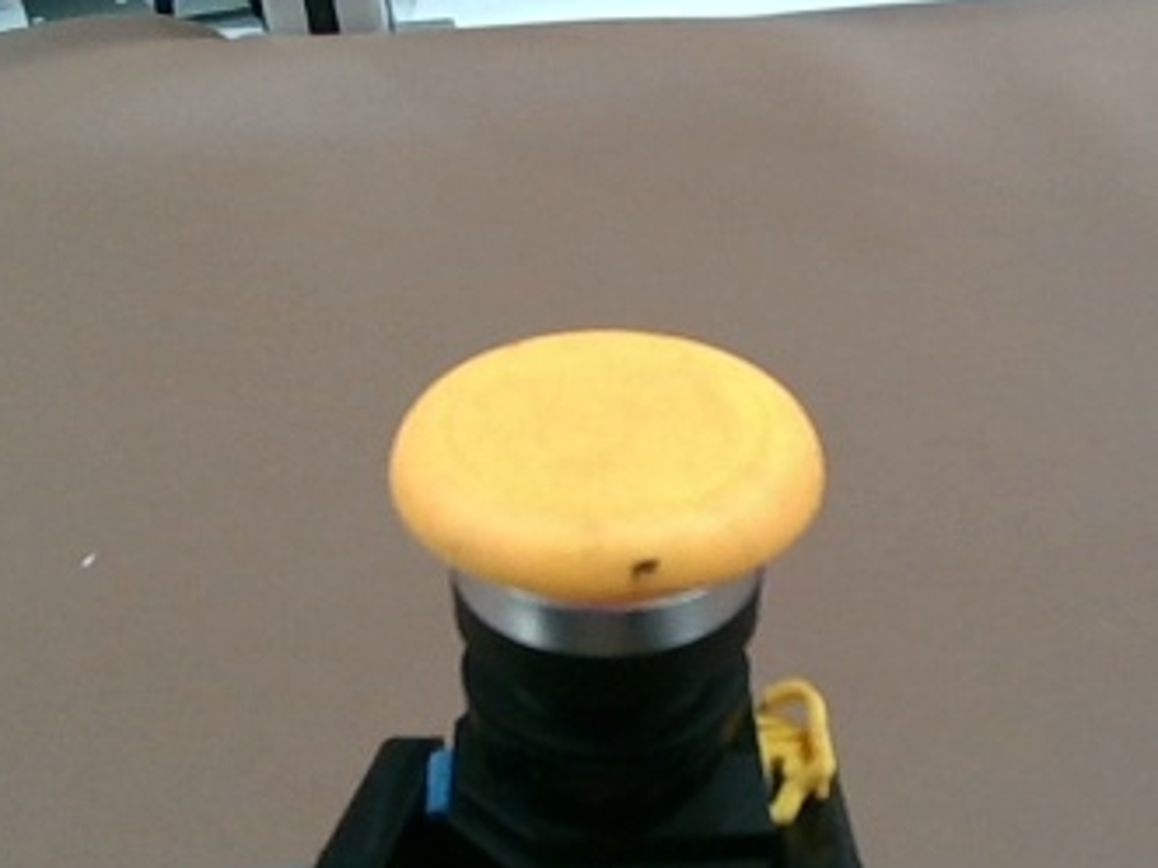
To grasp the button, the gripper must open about 4 centimetres.
